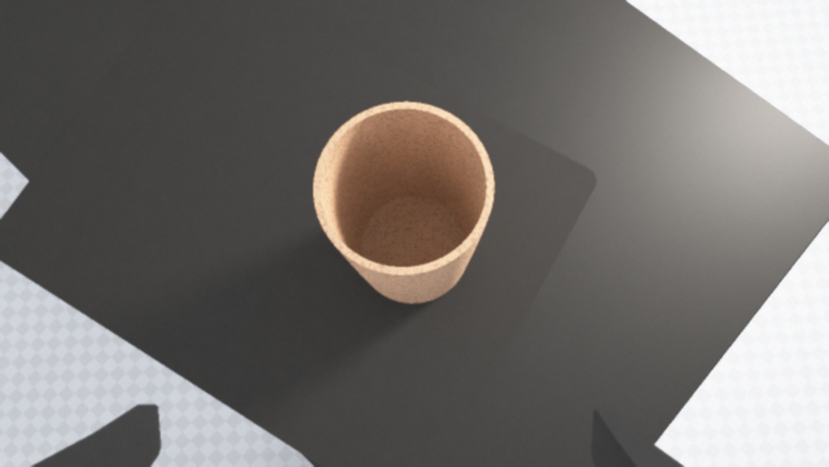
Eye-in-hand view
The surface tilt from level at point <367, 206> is 88°.
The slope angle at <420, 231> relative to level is 0°.
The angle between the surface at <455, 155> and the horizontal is 88°.
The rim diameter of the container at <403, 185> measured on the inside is 109 mm.
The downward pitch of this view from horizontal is 76°.
